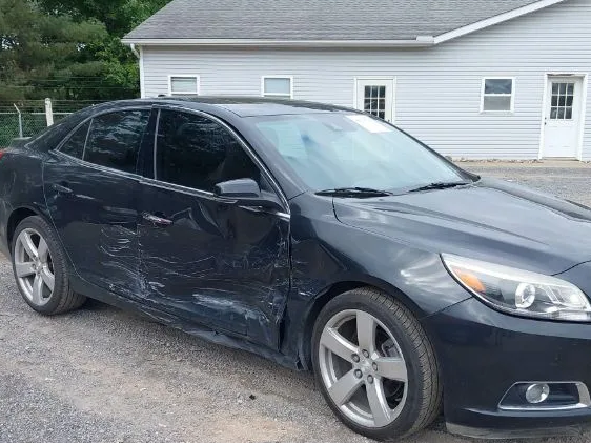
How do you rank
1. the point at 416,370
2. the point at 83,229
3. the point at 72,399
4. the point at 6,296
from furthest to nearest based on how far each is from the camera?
the point at 6,296 → the point at 83,229 → the point at 72,399 → the point at 416,370

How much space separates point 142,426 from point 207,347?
112cm

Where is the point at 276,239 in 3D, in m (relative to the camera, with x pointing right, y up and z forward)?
(-0.10, -0.09, 3.69)

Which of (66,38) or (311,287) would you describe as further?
(66,38)

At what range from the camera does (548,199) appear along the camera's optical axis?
13.7 feet

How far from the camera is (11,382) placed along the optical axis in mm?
4187

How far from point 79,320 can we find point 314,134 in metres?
2.33

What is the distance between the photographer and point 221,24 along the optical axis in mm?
19826

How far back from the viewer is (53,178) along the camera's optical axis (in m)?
5.13

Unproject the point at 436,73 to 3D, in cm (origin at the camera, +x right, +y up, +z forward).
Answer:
(372, 389, 1887)

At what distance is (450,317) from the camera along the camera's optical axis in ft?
9.90

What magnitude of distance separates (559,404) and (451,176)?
1.81 m

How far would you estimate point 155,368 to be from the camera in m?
4.37

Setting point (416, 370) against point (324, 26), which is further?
point (324, 26)

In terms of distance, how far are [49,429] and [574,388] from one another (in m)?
2.52

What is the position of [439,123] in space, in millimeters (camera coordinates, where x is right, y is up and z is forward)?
(3837, 2604, 19086)

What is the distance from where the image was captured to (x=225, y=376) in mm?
4244

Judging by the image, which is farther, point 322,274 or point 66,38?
point 66,38

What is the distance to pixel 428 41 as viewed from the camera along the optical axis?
59.9 feet

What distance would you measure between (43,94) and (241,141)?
24255mm

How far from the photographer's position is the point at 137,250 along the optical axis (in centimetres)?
446

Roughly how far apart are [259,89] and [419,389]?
17.1m

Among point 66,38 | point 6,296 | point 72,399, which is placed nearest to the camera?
point 72,399
